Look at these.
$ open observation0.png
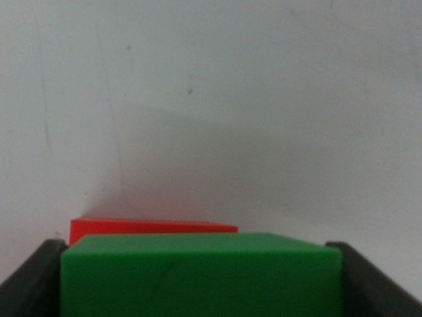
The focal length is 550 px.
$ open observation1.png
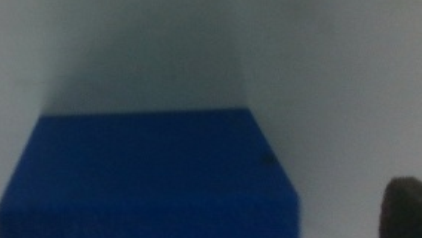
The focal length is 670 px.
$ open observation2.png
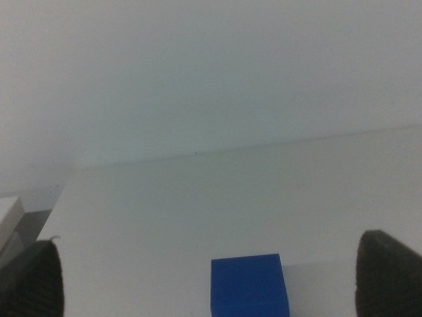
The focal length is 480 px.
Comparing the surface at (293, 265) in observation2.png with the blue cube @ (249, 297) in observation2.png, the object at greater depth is the surface at (293, 265) in observation2.png.
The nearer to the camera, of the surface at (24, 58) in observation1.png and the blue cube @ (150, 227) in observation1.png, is the blue cube @ (150, 227) in observation1.png.
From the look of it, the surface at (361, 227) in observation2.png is 0.450 metres from the camera.
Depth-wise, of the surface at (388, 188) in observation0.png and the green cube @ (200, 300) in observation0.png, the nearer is the green cube @ (200, 300) in observation0.png.
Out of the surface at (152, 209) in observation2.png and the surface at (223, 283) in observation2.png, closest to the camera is the surface at (223, 283) in observation2.png.
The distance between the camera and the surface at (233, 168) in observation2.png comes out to 0.596 metres.
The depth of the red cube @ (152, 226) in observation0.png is 0.191 metres.
